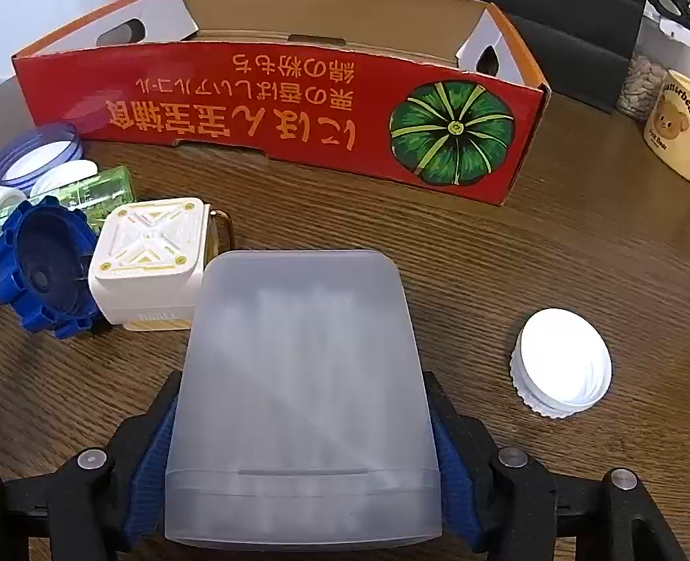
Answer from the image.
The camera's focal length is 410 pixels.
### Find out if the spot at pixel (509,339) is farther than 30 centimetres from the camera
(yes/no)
No

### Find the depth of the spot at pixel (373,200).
19.9 centimetres

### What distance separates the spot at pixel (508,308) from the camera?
16.3 centimetres

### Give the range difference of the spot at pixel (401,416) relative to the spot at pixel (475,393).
-4.8 centimetres

